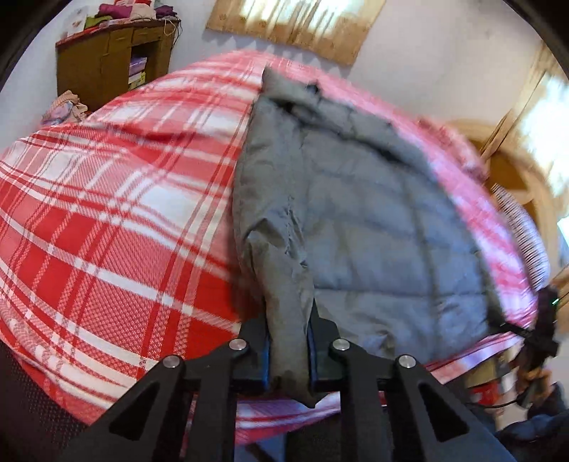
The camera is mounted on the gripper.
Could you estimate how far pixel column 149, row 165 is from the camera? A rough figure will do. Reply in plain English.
The distance from the camera to pixel column 149, row 165 is 17 centimeters.

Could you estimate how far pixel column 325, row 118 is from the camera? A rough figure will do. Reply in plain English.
The distance from the camera to pixel column 325, row 118 is 31 centimeters.

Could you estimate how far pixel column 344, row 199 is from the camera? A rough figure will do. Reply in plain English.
The distance from the camera to pixel column 344, row 199 is 23 centimeters.

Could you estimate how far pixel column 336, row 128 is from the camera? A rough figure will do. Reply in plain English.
The distance from the camera to pixel column 336, row 128 is 32 centimeters.

